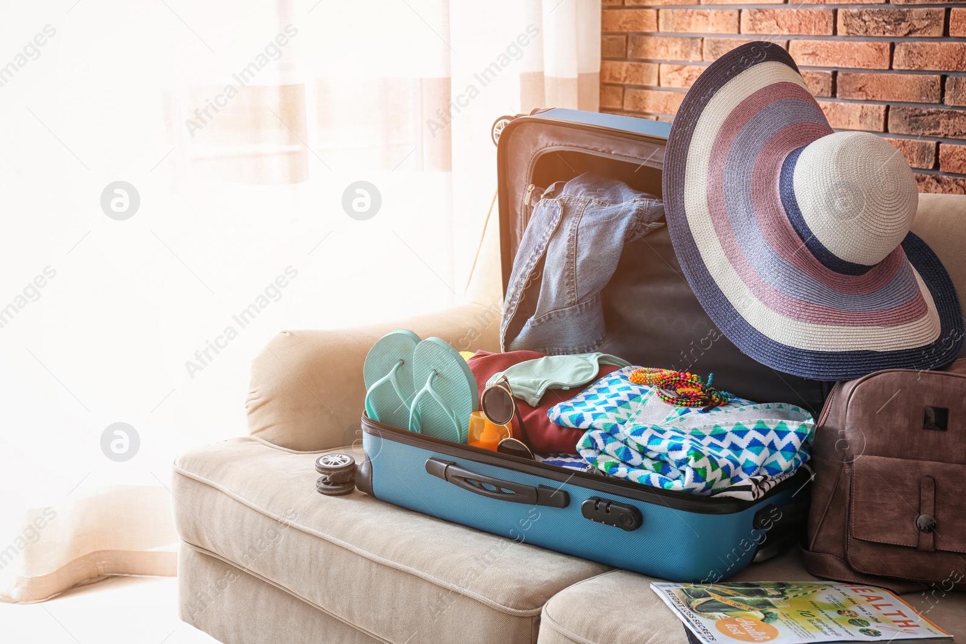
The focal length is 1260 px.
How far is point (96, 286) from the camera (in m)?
2.480
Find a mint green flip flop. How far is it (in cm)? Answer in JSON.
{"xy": [442, 392], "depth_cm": 191.0}
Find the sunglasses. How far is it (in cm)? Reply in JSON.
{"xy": [505, 415], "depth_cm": 188.7}
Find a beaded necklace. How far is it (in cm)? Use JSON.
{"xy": [682, 387], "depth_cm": 195.2}
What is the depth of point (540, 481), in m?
1.800
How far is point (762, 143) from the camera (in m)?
1.966
